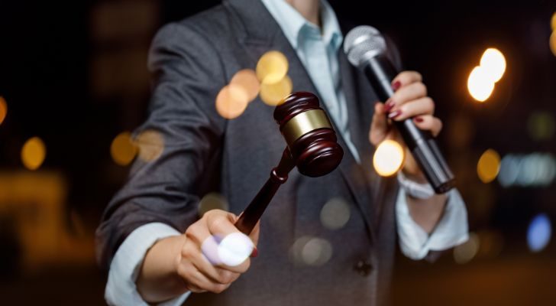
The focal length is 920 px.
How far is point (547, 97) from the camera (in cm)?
171.9
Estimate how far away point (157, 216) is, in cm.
114.5
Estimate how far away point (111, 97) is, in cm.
125.8
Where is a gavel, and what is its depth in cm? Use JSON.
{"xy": [298, 150], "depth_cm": 95.3}
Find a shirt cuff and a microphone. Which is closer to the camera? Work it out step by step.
Shirt cuff: at (441, 232), depth ≈ 141.4 cm
Microphone: at (380, 80), depth ≈ 121.1 cm
Depths: 121.1 < 141.4
Closer to the camera: microphone
